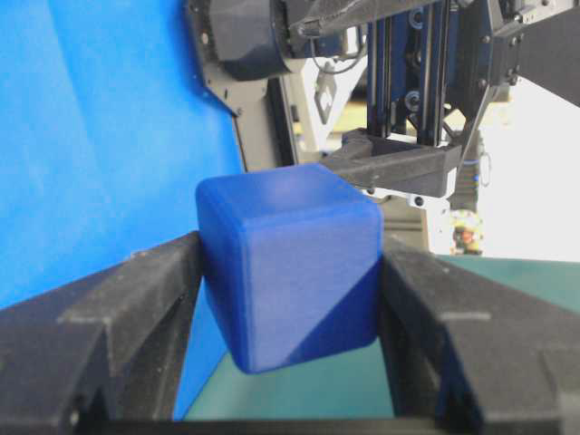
> Range to the block at (287, 264)?
12.7 centimetres
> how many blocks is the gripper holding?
it's holding just one block.
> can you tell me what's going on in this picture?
a gripper is holding a blue block over a blue and green surface, with a dark robot arm or metal frame behind it and a cluttered room in the background.
> What's the depth of the spot at pixel (527, 36) in this frame?
28.2 centimetres
> What's the camera depth reading for the spot at pixel (277, 266)?
12.7 centimetres
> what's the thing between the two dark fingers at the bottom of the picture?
that's a blue block.
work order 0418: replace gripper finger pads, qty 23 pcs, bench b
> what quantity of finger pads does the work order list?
23 pcs
> does the spot at pixel (554, 205) sit further than 540 centimetres away from the lens
(Y/N)
N
